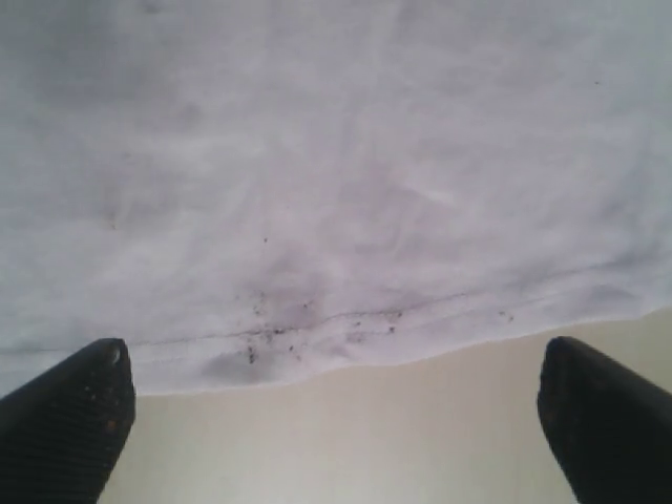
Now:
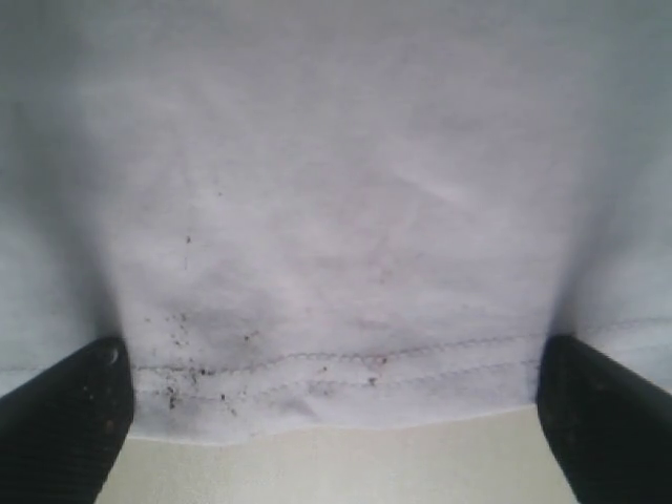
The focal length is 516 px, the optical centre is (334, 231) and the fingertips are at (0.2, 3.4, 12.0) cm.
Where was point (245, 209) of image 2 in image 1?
[303, 217]
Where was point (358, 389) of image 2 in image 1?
[382, 335]
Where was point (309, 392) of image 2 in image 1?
[347, 340]
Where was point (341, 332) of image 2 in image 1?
[370, 297]
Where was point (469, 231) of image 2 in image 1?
[455, 221]
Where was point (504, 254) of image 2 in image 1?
[478, 235]
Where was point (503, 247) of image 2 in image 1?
[477, 230]
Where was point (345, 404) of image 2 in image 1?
[373, 347]
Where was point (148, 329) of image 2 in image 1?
[237, 305]
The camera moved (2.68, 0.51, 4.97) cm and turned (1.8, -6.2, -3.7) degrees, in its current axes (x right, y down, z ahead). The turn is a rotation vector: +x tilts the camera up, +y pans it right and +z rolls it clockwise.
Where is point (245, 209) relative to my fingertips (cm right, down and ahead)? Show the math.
In image 1: (303, 217)
Lens distortion: small
Without the rotation = (303, 217) rotated by (-1.8, 6.2, 3.7) degrees = (359, 233)
Parallax in x = 359 - 245 = 114 px
Pixels from centre = 359 - 334 = 25 px
Depth = (focal length × move right - pixels from centre × move ahead) / parallax = (516 × 2.68 - 25 × 4.97) / 114 = (1382.88 - 124.25) / 114 = 1258.63 / 114 = 11.0 cm
Right of the camera = (x - centre x) × depth / focal length = (245 - 334) × 11.0 / 516 = -1.9 cm
Down from the camera = (y - centre y) × depth / focal length = (209 - 231) × 11.0 / 516 = -0.5 cm
Offset = (right, down, depth) - fingertips = (-1.9, -0.5, 11.0) - (0.2, 3.4, 12.0) = (-2.1, -3.9, -1.0) cm
If I closed now, would that point be between the fingertips? no
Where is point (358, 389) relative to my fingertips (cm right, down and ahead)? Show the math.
In image 1: (382, 335)
Lens distortion: small
Without the rotation = (382, 335) rotated by (-1.8, 6.2, 3.7) degrees = (432, 359)
Parallax in x = 432 - 358 = 74 px
Pixels from centre = 432 - 334 = 98 px
Depth = (focal length × move right - pixels from centre × move ahead) / parallax = (516 × 2.68 - 98 × 4.97) / 74 = (1382.88 - 487.06) / 74 = 895.82 / 74 = 12.1 cm
Right of the camera = (x - centre x) × depth / focal length = (358 - 334) × 12.1 / 516 = 0.6 cm
Down from the camera = (y - centre y) × depth / focal length = (389 - 231) × 12.1 / 516 = 3.7 cm
Offset = (right, down, depth) - fingertips = (0.6, 3.7, 12.1) - (0.2, 3.4, 12.0) = (0.4, 0.3, 0.1) cm
If I closed now, would that point be between the fingertips? yes
